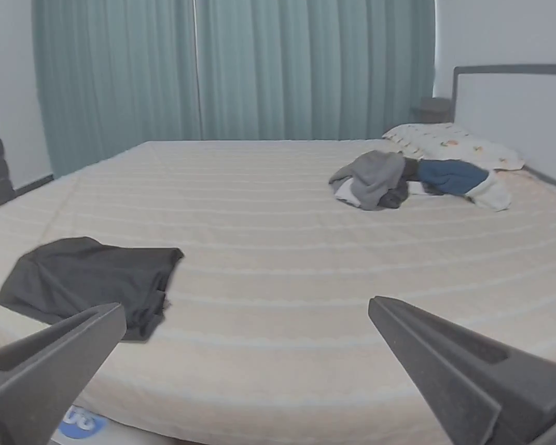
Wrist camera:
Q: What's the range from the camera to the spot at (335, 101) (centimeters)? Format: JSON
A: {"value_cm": 171.1}
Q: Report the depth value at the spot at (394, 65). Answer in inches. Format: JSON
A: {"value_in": 63.4}
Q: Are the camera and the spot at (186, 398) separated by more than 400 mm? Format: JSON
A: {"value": false}
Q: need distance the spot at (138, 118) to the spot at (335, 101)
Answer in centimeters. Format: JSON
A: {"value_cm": 148.3}
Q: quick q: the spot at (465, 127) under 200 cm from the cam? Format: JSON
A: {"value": true}
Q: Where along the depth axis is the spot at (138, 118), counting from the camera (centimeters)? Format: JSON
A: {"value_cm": 177.7}
